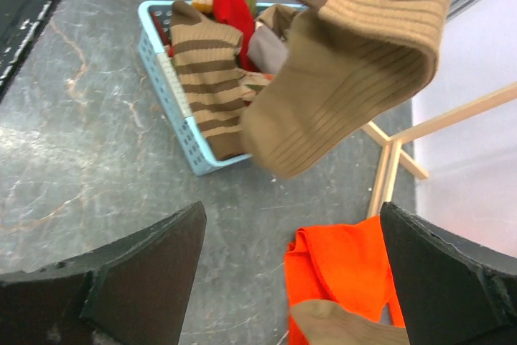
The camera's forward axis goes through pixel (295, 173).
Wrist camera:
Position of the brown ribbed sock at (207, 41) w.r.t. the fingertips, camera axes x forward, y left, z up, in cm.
19.0, 9.6, 16.2
